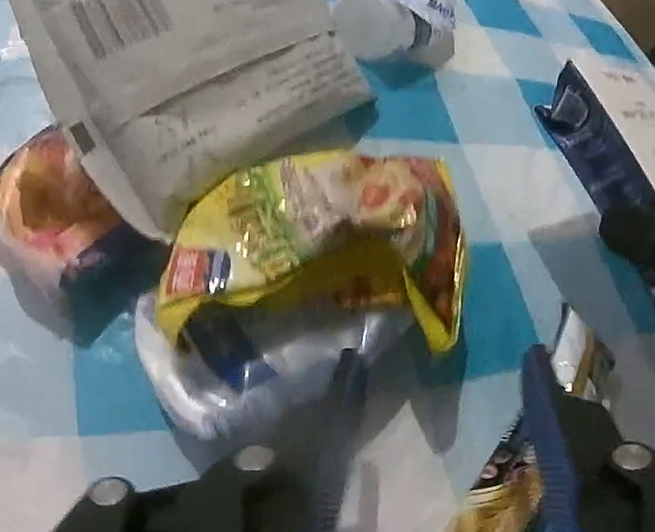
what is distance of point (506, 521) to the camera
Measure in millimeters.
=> 127 mm
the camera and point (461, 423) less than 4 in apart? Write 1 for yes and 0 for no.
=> 0
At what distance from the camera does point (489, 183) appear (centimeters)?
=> 22.4 cm
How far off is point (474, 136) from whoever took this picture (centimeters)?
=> 24.0 cm
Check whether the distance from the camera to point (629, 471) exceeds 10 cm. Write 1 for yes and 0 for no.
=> 0
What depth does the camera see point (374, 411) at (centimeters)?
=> 16.1 cm
